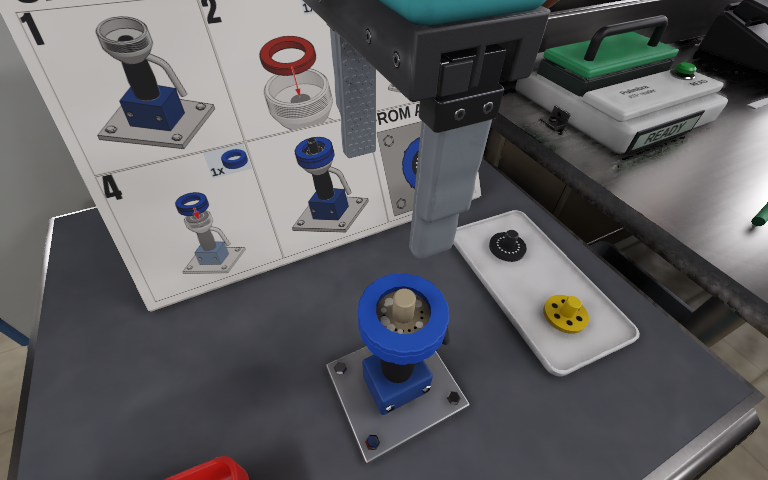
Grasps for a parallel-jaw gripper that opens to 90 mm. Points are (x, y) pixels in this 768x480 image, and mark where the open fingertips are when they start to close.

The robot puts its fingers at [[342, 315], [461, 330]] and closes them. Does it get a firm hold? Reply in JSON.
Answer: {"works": true}

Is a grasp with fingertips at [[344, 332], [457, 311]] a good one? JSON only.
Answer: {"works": true}

